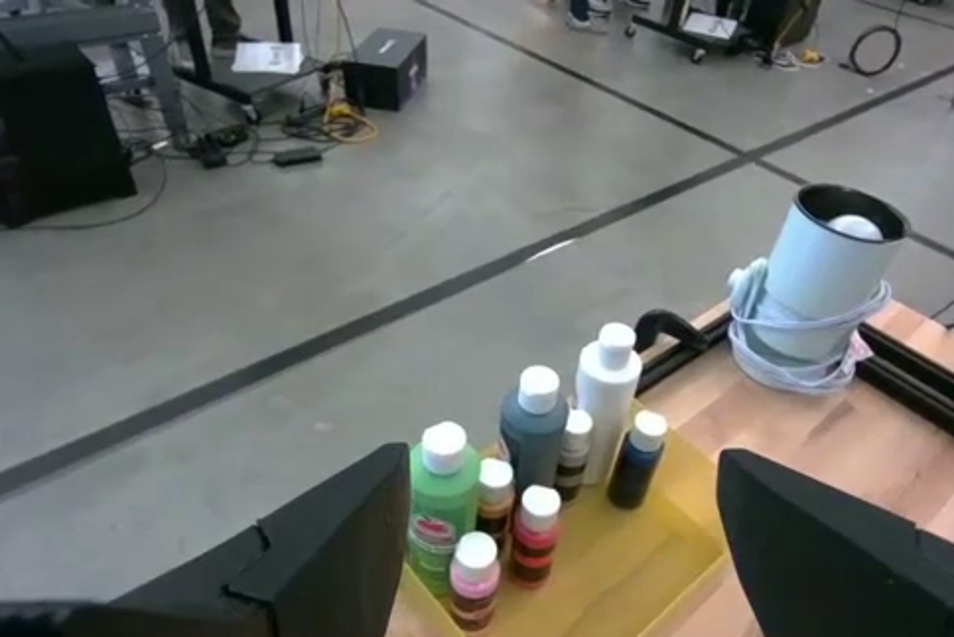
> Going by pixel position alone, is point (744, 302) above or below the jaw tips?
above
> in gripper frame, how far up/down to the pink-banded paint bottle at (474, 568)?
down by 8.2 inches
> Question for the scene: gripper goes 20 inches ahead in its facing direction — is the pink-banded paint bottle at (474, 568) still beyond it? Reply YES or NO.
NO
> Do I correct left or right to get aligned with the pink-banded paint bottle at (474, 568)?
left
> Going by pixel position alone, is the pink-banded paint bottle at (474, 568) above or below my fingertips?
below
